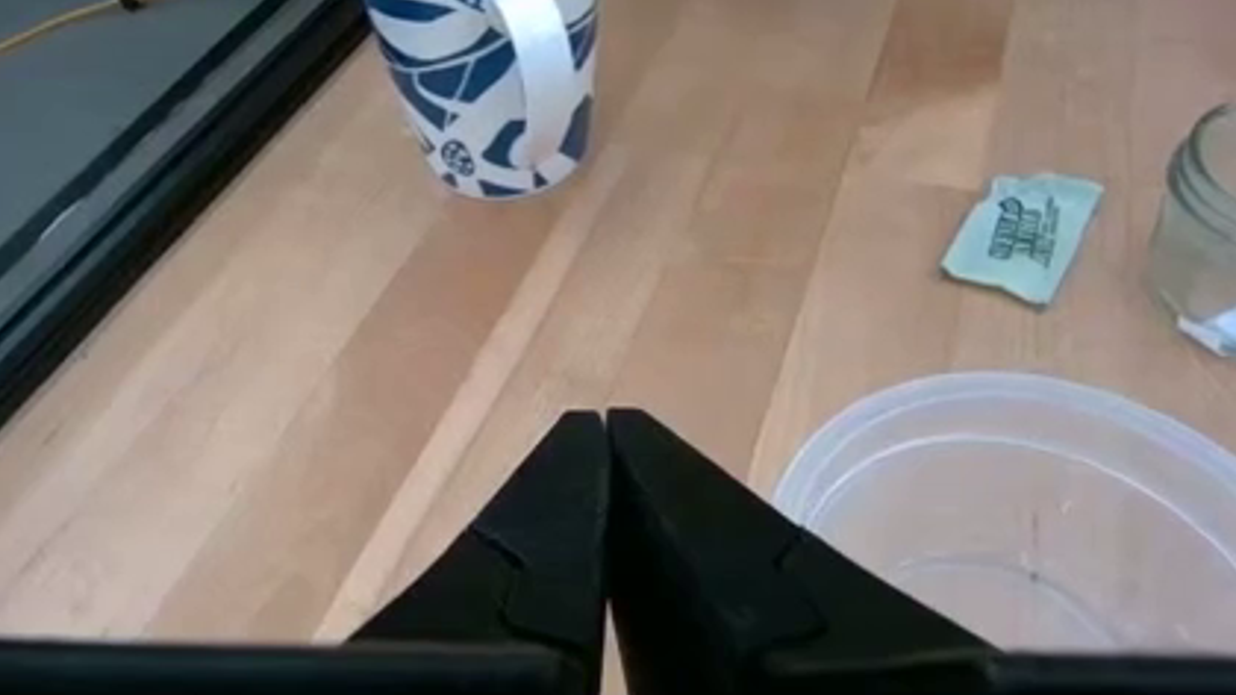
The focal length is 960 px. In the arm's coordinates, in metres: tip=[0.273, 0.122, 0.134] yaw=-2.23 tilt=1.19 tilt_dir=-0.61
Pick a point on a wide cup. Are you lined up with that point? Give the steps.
Wide cup: at (1078, 531)
Where the gripper would land if lowered straight down: below the image
Error right in the image ≈ 0.116 m
Error up in the image ≈ 0.063 m
Image right, in the arm's axes = (cos(yaw), sin(yaw)) = (cos(-2.23), sin(-2.23)) = (-0.612, -0.790)
Image up, in the arm's axes = (-sin(yaw), cos(yaw)) = (0.790, -0.612)
Move = error right × image right + error up × image up = 0.116 × (-0.612, -0.790) + 0.063 × (0.790, -0.612) = (-0.021, -0.130) m
New position = tip + move = (0.273, 0.122) + (-0.021, -0.130) = (0.252, -0.008) m
Distance to move = √((-0.021)² + (-0.130)²) = 0.132 m
Lined up (within 0.02 m)? 0.132 ≥ 0.02, so no
